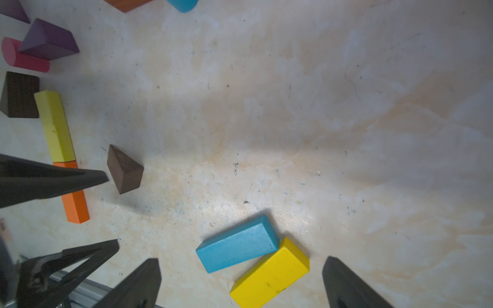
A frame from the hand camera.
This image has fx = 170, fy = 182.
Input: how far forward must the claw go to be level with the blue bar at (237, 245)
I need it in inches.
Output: 2.2
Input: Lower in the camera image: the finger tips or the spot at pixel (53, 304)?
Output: the spot at pixel (53, 304)
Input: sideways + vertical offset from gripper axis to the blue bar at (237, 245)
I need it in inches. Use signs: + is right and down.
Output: (-0.3, 2.2)
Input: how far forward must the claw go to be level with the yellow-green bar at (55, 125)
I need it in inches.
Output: 6.5
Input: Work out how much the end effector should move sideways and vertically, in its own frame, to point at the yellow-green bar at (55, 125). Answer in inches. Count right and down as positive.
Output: (-10.1, -1.1)
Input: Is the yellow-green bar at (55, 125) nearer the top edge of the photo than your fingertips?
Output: yes
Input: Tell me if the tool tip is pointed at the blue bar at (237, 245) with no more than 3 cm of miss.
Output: no
